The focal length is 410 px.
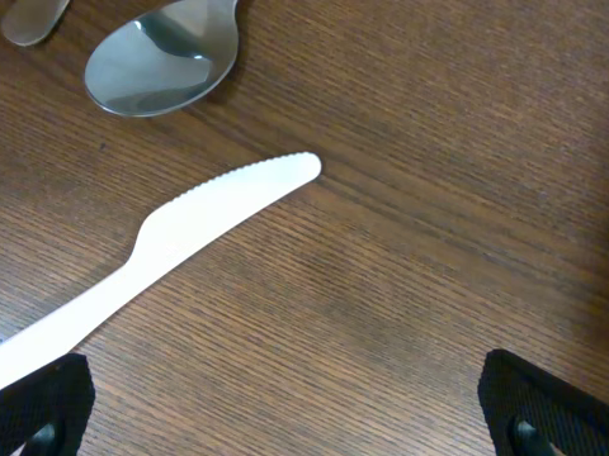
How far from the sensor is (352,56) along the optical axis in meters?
0.166

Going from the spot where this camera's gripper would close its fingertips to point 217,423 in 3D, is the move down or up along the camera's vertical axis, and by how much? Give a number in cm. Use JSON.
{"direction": "down", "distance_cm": 4.1}

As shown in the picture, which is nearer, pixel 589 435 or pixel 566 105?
pixel 589 435

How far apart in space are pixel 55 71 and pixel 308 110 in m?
0.104

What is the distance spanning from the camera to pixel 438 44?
16.7 cm

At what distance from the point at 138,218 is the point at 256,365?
0.074 meters

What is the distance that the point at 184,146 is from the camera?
0.162 m

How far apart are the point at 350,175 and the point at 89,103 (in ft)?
0.357

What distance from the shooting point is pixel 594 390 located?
0.530 feet

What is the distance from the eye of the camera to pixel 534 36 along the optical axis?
0.168 m

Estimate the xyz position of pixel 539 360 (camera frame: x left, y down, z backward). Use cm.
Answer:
(-9.1, 5.1, -16.1)

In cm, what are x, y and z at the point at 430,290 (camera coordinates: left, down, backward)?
(-4.9, 2.4, -16.2)

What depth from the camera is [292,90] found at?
16.4cm

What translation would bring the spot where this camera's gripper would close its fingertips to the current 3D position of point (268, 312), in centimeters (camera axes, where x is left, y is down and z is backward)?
(1.0, -0.1, -6.4)

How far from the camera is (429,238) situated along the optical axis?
0.163 m

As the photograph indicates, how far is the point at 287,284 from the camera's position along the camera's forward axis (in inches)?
6.29

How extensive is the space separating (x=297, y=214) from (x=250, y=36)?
0.246ft

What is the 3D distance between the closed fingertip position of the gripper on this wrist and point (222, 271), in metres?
0.072

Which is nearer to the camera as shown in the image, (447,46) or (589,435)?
(589,435)

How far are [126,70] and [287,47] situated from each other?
6.4 centimetres

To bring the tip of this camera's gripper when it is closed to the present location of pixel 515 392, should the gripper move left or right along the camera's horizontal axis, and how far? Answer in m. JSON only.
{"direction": "right", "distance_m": 0.047}

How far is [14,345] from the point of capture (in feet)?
0.509

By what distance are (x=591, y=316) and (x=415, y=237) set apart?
0.247ft

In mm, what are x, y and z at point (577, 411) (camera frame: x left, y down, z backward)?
(-44, 29, -67)
